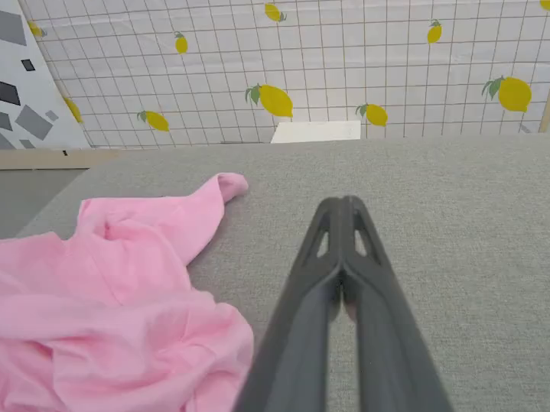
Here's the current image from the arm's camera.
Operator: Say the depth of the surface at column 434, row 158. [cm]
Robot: 38.5
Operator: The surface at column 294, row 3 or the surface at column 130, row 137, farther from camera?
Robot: surface at column 130, row 137
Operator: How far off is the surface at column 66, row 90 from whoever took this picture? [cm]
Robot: 105.2
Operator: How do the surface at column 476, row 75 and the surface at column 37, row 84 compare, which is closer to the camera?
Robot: surface at column 476, row 75
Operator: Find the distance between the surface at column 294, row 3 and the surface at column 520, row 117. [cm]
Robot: 61.0
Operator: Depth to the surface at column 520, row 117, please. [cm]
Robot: 84.2
